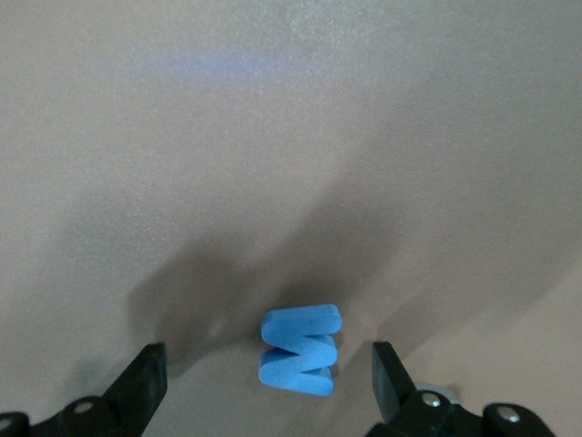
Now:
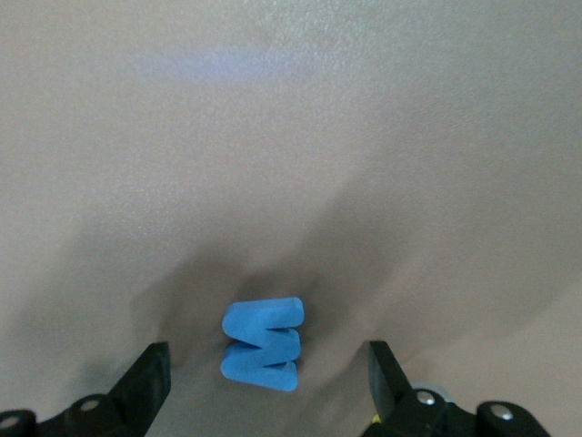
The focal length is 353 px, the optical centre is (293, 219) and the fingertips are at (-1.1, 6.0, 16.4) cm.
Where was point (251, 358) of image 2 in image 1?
[288, 365]
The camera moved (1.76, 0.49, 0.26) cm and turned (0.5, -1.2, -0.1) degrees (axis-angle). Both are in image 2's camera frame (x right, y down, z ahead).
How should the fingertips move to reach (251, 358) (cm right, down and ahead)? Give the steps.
Same point in image 1: (288, 365)
Lens distortion: small
Corrected for the turn = (288, 365) rotated by (-0.5, 1.2, 0.1) degrees = (295, 369)
Disparity in x = 295 - 251 = 44 px
Pixels from centre = 295 - 293 = 2 px
Depth = (focal length · move right - pixels from centre · move ahead) / disparity = (353 · 1.76 - 2 · 0.26) / 44 = (621.28 - 0.52) / 44 = 620.76 / 44 = 14.1 cm
Right of the camera = (x - centre x) · depth / focal length = (251 - 293) · 14.1 / 353 = -1.7 cm
Down from the camera = (y - centre y) · depth / focal length = (358 - 219) · 14.1 / 353 = 5.6 cm
From the fingertips = (right, down, depth) - fingertips = (-1.7, 5.6, 14.1) - (-1.1, 6.0, 16.4) = (-0.6, -0.4, -2.3) cm
Is that point where the fingertips would close? yes
